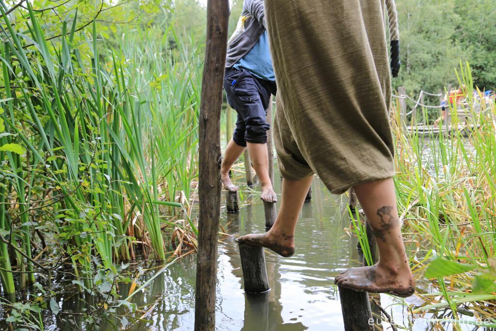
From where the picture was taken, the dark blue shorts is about 3.12 metres away.
